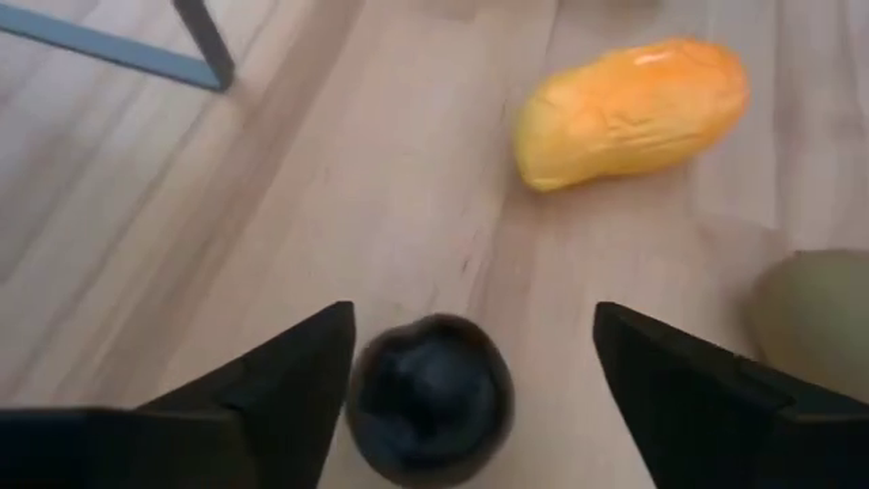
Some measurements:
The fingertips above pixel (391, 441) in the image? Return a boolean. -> true
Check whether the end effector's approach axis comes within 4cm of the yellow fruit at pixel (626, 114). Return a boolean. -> false
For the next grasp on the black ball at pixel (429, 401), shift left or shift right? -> left
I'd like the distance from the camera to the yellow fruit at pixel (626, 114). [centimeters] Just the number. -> 19
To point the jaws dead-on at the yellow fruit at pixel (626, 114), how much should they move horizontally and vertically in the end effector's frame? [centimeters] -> right: 7 and up: 5
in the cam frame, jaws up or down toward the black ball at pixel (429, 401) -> down
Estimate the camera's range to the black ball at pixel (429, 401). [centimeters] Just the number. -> 13
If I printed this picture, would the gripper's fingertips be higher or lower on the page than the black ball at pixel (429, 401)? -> higher
